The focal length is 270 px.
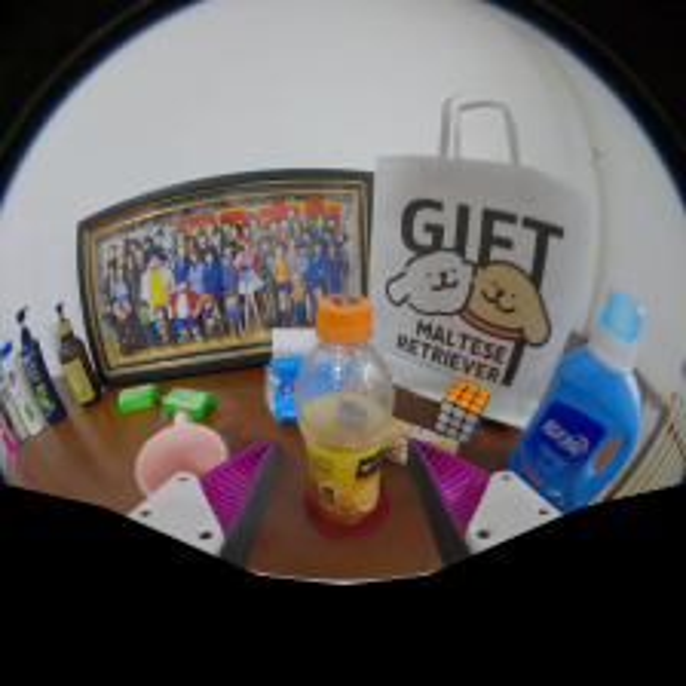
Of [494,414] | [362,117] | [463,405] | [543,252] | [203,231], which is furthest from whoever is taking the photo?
[362,117]

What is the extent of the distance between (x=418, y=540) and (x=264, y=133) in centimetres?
67.3

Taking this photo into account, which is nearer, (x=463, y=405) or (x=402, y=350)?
(x=463, y=405)

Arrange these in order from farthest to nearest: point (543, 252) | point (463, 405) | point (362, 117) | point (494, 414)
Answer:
point (362, 117)
point (494, 414)
point (463, 405)
point (543, 252)

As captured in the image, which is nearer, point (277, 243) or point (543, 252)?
point (543, 252)

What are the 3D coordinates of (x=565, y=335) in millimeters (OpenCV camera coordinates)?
(272, -8, 244)

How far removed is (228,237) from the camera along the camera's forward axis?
16.08 inches

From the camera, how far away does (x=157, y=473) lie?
6.97 inches

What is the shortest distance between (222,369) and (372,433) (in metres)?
0.389

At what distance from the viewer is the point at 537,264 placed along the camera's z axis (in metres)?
0.241

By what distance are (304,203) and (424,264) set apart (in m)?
0.252

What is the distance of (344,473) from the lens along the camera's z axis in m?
0.177

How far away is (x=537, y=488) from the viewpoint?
0.206 metres

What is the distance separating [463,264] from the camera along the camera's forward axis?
300 mm

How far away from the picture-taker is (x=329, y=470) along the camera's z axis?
0.179 m

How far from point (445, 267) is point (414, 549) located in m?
0.326

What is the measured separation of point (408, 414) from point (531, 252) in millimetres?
278

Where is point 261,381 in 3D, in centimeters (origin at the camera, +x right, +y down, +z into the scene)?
(-14.3, 6.9, 44.4)

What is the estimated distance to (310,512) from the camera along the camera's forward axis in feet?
0.762

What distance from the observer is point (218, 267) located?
41.7 centimetres

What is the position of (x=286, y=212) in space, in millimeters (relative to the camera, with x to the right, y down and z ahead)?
(-104, -229, 431)

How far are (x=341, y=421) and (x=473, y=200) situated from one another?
28.8 centimetres
